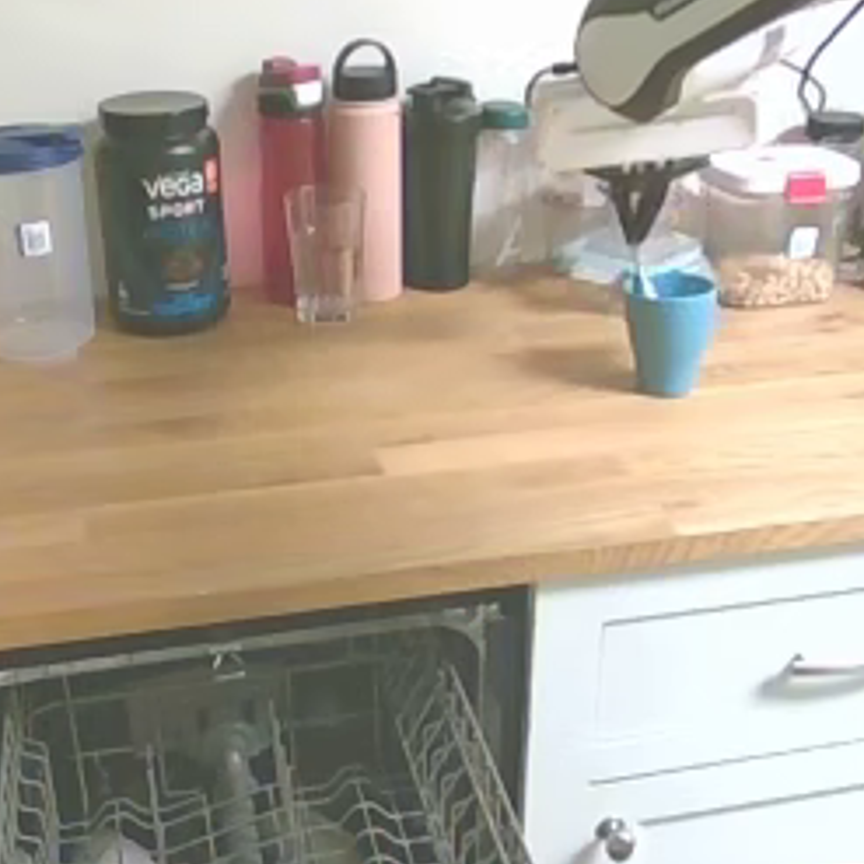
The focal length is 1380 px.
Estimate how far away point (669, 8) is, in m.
0.92
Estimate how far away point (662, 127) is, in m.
1.17
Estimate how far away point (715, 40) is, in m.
0.90
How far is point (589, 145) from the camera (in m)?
1.18
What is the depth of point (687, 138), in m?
1.18
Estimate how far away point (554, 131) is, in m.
1.16
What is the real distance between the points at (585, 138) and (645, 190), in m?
0.09
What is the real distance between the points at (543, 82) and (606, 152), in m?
0.09
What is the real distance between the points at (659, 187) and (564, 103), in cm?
13.6
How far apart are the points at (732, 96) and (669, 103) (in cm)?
20.0
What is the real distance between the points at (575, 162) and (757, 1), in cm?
33.4
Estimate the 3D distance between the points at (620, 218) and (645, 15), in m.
0.32
